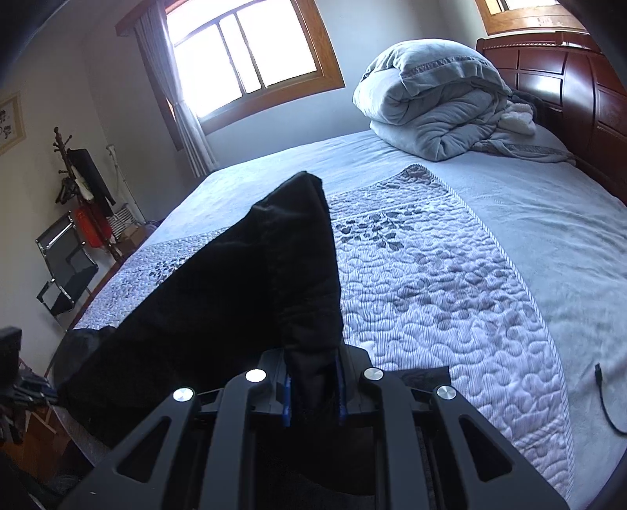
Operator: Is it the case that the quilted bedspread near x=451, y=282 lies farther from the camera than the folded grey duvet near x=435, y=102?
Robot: nope
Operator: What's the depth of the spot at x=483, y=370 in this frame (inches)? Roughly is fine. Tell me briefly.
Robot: The camera is separated from the spot at x=483, y=370 by 8 in.
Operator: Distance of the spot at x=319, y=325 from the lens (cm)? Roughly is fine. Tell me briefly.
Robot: The estimated depth of the spot at x=319, y=325 from the camera is 10 cm.
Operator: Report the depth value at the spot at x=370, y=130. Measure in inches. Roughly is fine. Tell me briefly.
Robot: The spot at x=370, y=130 appears at a camera distance of 51 in.
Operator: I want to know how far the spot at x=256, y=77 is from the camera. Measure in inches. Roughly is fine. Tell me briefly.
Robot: The estimated depth of the spot at x=256, y=77 from the camera is 58 in.
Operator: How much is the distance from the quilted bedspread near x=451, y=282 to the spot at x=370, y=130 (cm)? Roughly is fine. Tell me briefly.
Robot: The quilted bedspread near x=451, y=282 and the spot at x=370, y=130 sit about 132 cm from each other.
